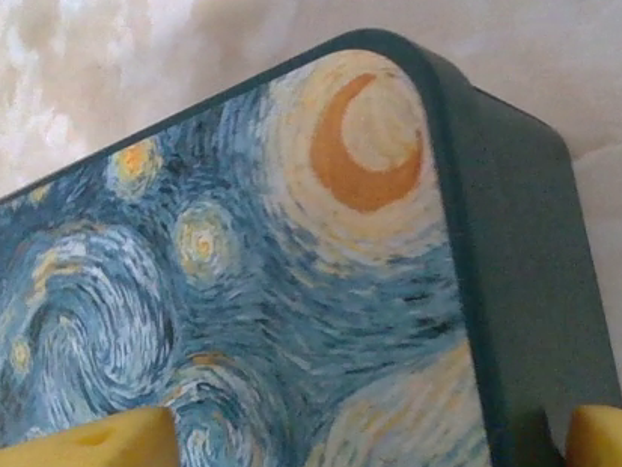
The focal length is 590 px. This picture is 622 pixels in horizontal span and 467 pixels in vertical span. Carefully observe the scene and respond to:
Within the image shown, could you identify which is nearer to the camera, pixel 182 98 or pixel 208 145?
pixel 208 145

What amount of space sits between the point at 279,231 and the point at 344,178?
1.5 cm

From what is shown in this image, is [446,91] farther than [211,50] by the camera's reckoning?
No

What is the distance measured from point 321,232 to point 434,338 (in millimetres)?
24

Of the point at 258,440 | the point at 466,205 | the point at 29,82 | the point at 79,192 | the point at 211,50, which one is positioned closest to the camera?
the point at 466,205

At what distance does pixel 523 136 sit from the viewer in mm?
104

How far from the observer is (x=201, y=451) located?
0.354 feet

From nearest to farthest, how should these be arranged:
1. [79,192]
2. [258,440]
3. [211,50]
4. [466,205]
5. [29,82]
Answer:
[466,205]
[258,440]
[79,192]
[211,50]
[29,82]

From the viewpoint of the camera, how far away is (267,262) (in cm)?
9.7

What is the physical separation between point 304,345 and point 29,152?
0.829ft

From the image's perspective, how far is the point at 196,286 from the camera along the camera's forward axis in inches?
4.26

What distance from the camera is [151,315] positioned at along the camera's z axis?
116 mm

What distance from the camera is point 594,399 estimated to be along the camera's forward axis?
10.7 cm

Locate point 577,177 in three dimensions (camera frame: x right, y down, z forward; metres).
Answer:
(0.064, -0.014, 0.137)

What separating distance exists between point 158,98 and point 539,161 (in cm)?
16.7

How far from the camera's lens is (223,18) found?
0.213 meters

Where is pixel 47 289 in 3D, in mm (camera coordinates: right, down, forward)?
(-59, 13, 140)

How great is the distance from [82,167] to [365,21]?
9.2cm

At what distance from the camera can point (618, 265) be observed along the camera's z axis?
0.430 feet

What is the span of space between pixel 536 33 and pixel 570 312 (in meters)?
0.075

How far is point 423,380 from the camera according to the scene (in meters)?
0.080

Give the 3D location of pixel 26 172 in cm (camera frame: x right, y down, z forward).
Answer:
(-13.7, -3.0, 29.9)

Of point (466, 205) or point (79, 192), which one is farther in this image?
point (79, 192)
